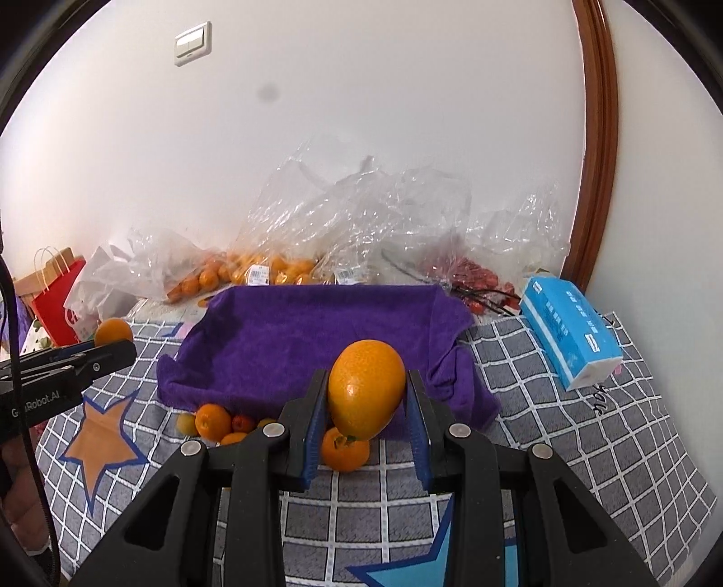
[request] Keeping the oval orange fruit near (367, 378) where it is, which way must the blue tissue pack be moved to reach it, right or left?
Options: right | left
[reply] left
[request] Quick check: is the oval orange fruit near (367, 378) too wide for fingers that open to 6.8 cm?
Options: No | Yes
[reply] No
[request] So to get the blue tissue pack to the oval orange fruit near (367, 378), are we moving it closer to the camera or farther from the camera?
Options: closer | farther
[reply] closer
